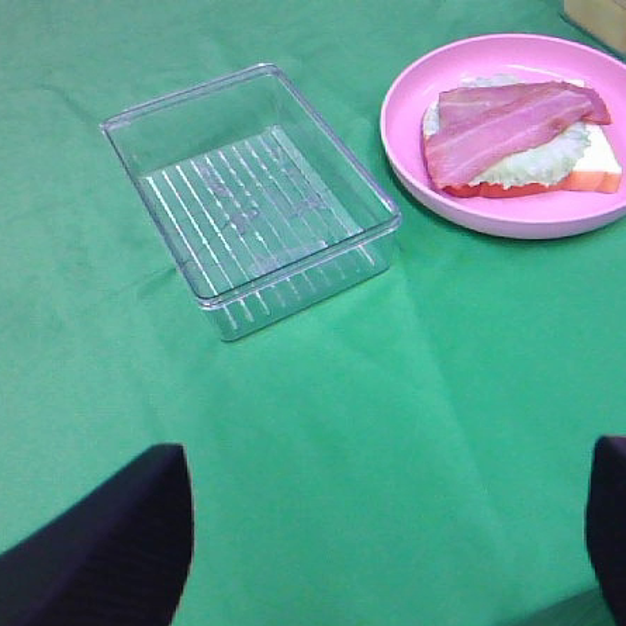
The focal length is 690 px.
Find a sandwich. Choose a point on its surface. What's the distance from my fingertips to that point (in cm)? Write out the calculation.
Where the fingertips would meet: pixel (386, 489), depth: about 12.1 cm
Sandwich: pixel (504, 137), depth: about 49.0 cm
Ahead = object depth - fingertip depth = 49.0 - 12.1 = 36.9 cm
Right of the fingertips: about 8.3 cm
Down from the fingertips: about -15.1 cm
Distance = sqrt(ahead^2 + right^2 + down^2) = sqrt(36.9^2 + 8.3^2 + (-15.1)^2) = 40.7 cm
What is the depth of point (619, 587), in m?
0.11
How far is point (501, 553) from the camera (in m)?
0.35
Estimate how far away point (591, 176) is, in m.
0.48
